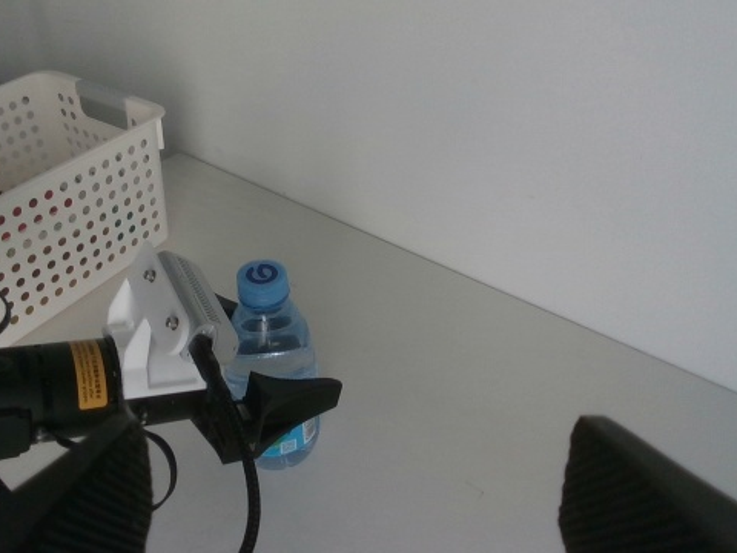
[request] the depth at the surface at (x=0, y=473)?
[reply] 49.8 cm
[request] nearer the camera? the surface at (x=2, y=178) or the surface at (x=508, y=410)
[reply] the surface at (x=508, y=410)
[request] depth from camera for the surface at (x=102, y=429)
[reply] 10.6 cm
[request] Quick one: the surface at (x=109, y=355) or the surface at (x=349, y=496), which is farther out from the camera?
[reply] the surface at (x=349, y=496)
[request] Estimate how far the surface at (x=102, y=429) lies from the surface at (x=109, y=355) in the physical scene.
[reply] 29.5 cm
